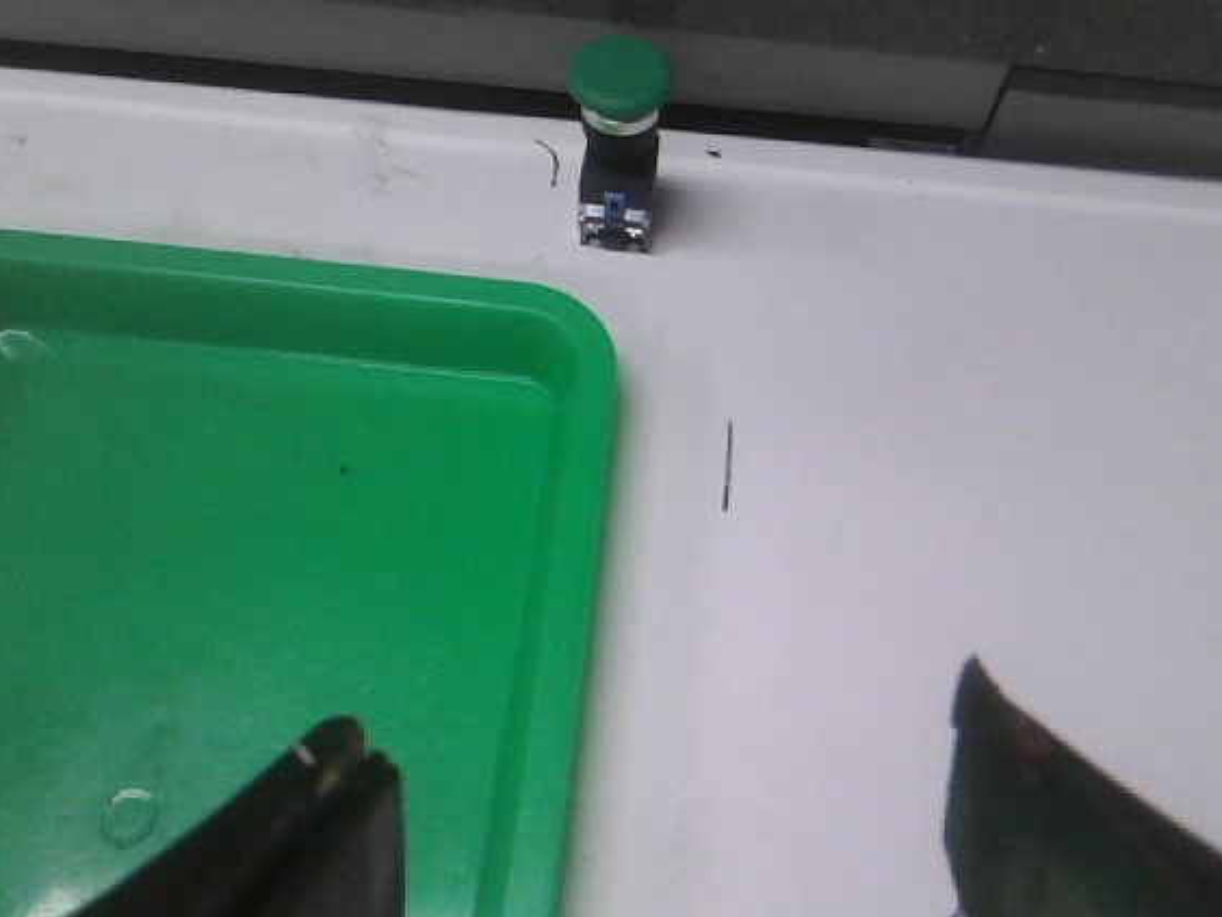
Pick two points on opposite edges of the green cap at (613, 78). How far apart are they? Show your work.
Actual span ≈ 3.6 cm
Edge pixels: (568, 78), (670, 78)
Span in pixels = 670 − 568 = 102 px
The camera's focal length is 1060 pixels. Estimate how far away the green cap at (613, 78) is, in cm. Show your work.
Distance from the camera = focal length × actual span ÷ span in pixels = 1060 × 3.6 ÷ 102 = 37.4 cm
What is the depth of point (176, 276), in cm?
38.2
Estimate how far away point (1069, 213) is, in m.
0.462
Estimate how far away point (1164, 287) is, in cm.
44.5
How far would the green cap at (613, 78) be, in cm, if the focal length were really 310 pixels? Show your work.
Distance from the camera = focal length × actual span ÷ span in pixels = 310 × 3.6 ÷ 102 = 10.9 cm
